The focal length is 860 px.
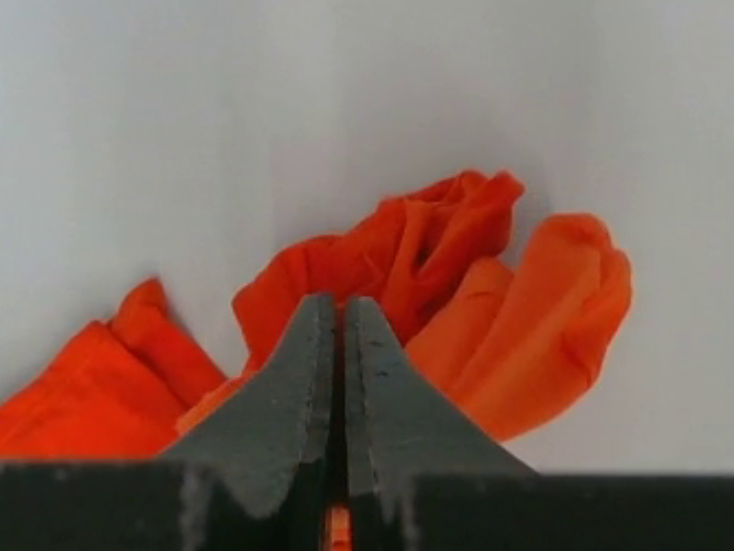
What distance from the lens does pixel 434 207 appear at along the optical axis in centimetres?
42.3

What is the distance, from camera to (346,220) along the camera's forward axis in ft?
1.486

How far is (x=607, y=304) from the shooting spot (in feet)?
1.229

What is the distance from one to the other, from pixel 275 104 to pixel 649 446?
259mm

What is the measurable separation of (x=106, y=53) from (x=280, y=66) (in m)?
0.103

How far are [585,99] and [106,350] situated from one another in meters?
0.278

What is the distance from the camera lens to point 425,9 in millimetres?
456

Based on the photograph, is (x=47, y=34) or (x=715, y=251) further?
(x=47, y=34)

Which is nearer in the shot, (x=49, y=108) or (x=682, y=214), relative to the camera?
(x=682, y=214)

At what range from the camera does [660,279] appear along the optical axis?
16.90 inches

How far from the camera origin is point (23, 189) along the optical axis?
48.0cm

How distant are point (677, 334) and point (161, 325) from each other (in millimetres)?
260

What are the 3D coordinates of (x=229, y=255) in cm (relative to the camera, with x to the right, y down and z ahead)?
(-7.4, -1.1, 46.0)

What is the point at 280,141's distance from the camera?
0.461 metres

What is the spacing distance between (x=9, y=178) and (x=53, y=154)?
0.029 metres

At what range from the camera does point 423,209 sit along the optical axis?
0.419 metres

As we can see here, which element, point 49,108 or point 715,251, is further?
point 49,108

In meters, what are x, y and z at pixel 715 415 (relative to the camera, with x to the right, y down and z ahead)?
(0.168, 0.067, 0.421)

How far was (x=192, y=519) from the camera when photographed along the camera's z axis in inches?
1.45

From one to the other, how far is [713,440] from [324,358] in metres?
0.360

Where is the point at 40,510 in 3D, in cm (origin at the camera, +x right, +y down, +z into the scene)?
(-1.3, 0.9, 3.4)
